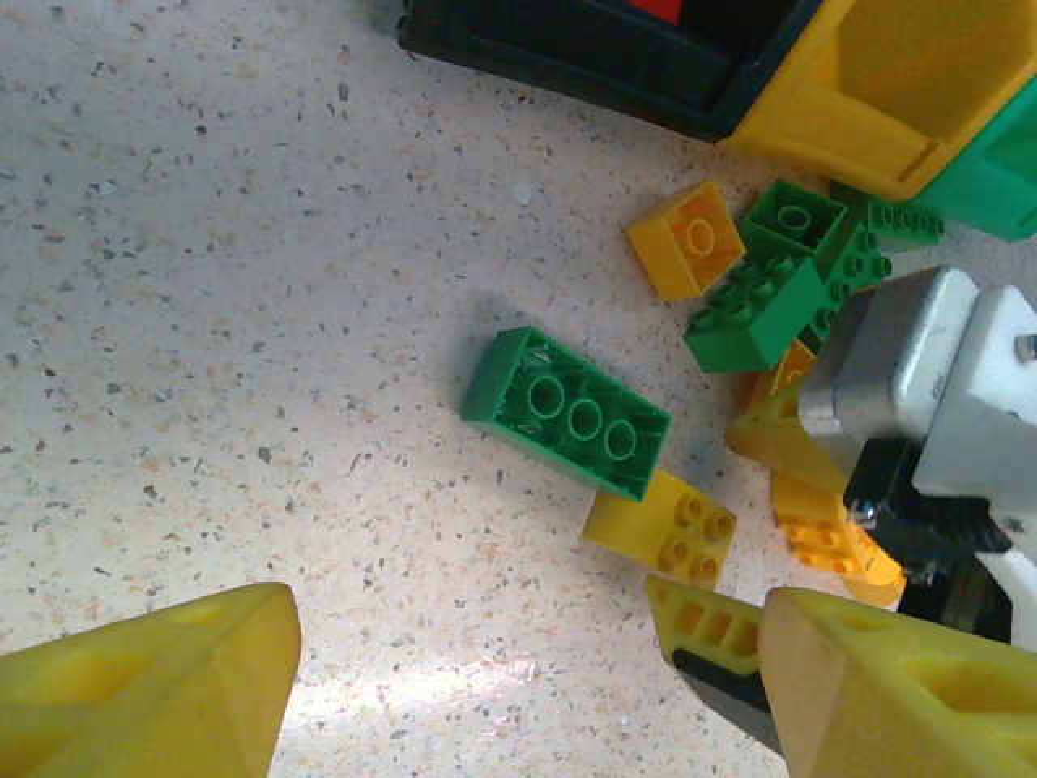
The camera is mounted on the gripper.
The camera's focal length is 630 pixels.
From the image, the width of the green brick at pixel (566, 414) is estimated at 0.032 metres.
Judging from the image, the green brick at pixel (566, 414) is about 0.068 metres long.
